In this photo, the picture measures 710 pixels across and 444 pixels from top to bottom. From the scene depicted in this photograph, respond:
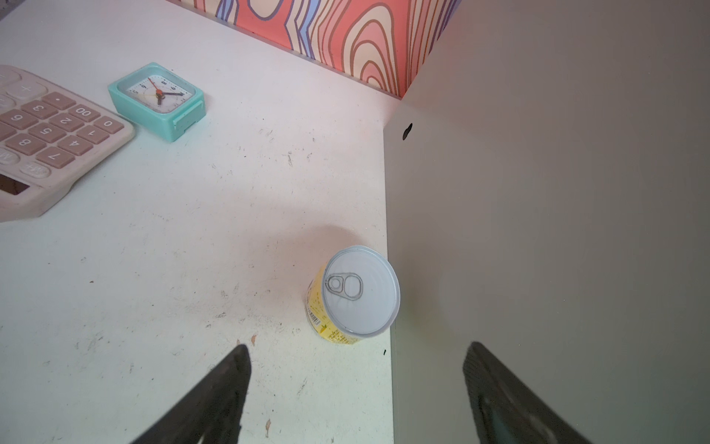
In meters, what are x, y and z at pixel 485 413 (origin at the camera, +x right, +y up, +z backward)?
(0.040, -0.056, -0.076)

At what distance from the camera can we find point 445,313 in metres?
0.204

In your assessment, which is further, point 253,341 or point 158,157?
point 158,157

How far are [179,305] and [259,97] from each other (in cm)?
26.7

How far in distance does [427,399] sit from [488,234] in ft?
0.444

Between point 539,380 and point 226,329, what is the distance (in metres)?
0.229

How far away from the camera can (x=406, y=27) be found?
0.424 meters

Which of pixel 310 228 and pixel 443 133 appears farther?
pixel 310 228

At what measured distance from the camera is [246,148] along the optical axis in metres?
0.304

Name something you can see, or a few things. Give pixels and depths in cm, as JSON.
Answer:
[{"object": "yellow tin", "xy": [355, 295], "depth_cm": 21.4}, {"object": "white bench", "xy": [154, 269], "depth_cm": 21.6}]

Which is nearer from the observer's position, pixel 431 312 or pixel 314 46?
pixel 431 312

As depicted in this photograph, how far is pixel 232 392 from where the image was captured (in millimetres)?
84

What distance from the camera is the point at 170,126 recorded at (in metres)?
0.256

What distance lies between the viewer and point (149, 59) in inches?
12.03

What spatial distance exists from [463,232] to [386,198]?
0.162 m

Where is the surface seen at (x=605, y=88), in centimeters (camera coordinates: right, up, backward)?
(12.9, 6.3, -12.8)

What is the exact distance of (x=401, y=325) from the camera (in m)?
0.257

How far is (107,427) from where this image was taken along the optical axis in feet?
0.554
